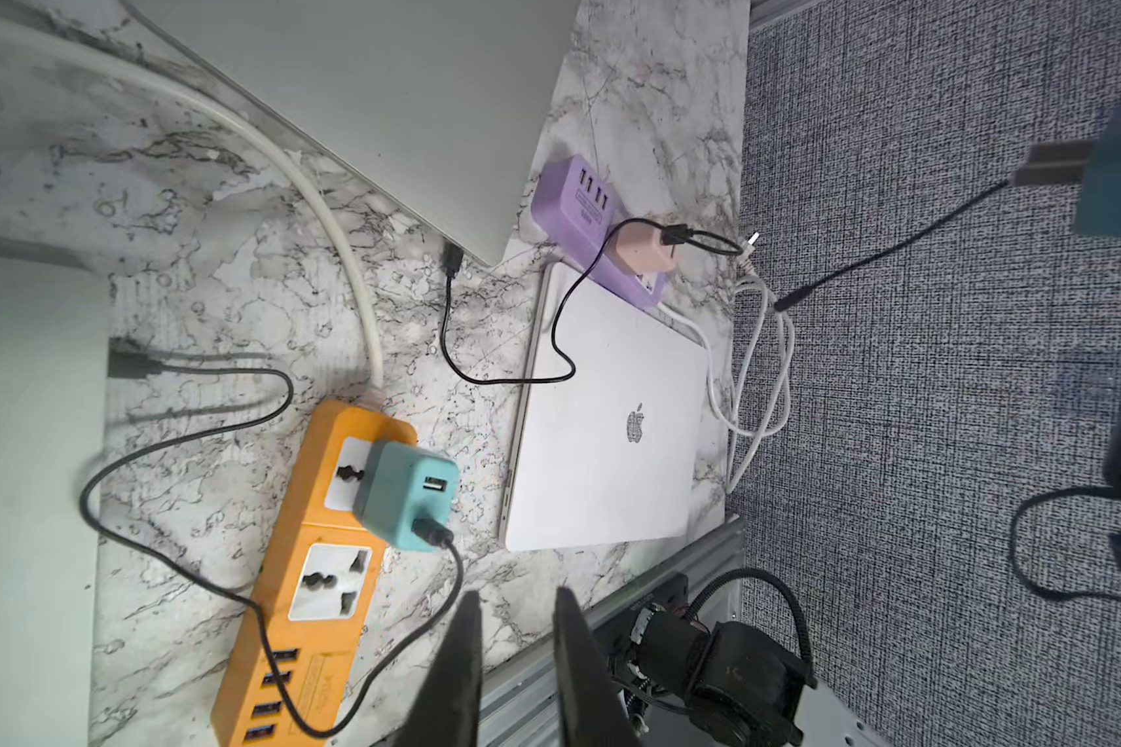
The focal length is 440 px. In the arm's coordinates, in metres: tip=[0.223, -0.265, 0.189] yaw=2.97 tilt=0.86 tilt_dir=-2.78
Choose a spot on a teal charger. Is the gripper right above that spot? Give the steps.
Teal charger: pixel (410, 480)
Going straight down, the gripper lands at: (260, 452)
Gap right in the picture ~ 0.040 m
Gap up in the picture ~ -0.006 m
Picture right, in the arm's axes = (cos(yaw), sin(yaw)) = (cos(2.97), sin(2.97)) = (-0.985, 0.171)
Picture up, in the arm's axes = (-sin(yaw), cos(yaw)) = (-0.171, -0.985)
Move = gap right * picture right + gap up * picture up = 0.040 * (-0.985, 0.171) + (-0.006) * (-0.171, -0.985) = (-0.038, 0.013) m
New position = tip + move = (0.223, -0.265) + (-0.038, 0.013) = (0.185, -0.252) m
Distance to move = sqrt((-0.038)**2 + 0.013**2) = 0.040 m
Lined up (within 0.02 m)? 0.040 >= 0.02, so no
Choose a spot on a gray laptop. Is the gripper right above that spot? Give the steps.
Gray laptop: pixel (405, 57)
Going straight down, the gripper lands at: (260, 452)
Gap right in the picture ~ 0.077 m
Gap up in the picture ~ 0.199 m
Picture right, in the arm's axes = (cos(yaw), sin(yaw)) = (cos(2.97), sin(2.97)) = (-0.985, 0.171)
Picture up, in the arm's axes = (-sin(yaw), cos(yaw)) = (-0.171, -0.985)
Move = gap right * picture right + gap up * picture up = 0.077 * (-0.985, 0.171) + 0.199 * (-0.171, -0.985) = (-0.110, -0.183) m
New position = tip + move = (0.223, -0.265) + (-0.110, -0.183) = (0.113, -0.448) m
Distance to move = sqrt((-0.110)**2 + (-0.183)**2) = 0.214 m
Lined up (within 0.02 m)? 0.214 >= 0.02, so no
